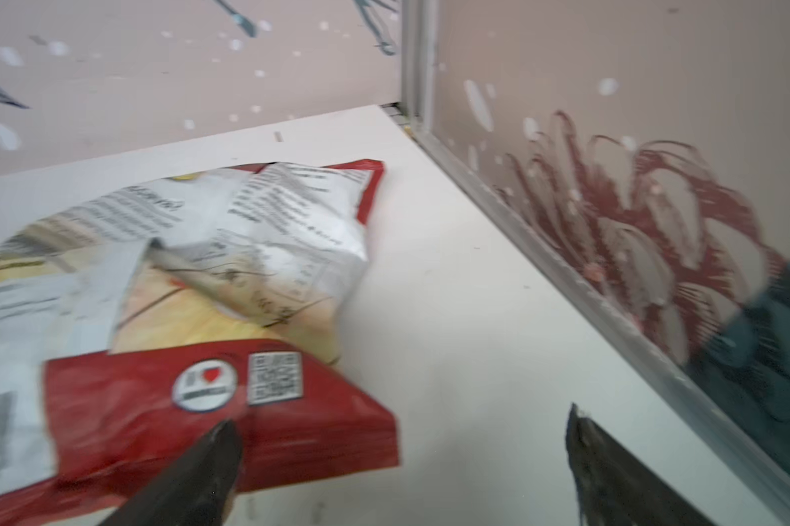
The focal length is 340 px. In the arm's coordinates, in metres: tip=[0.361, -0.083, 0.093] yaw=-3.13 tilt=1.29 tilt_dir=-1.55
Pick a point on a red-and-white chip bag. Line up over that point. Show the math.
Red-and-white chip bag: at (189, 313)
Going straight down, the gripper lands at: (415, 512)
Offset right in the picture ~ -0.076 m
Offset up in the picture ~ 0.034 m
Picture right, in the arm's axes = (cos(yaw), sin(yaw)) = (cos(-3.13), sin(-3.13)) = (-1.000, -0.012)
Picture up, in the arm's axes = (-sin(yaw), cos(yaw)) = (0.012, -1.000)
Move = offset right * picture right + offset up * picture up = -0.076 * (-1.000, -0.012) + 0.034 * (0.012, -1.000) = (0.076, -0.033) m
Target = tip + move = (0.361, -0.083) + (0.076, -0.033) = (0.437, -0.116) m
Length of the move = sqrt(0.076**2 + (-0.033)**2) = 0.083 m
Lined up before moving (within 0.02 m)? 0.083 >= 0.02, so no
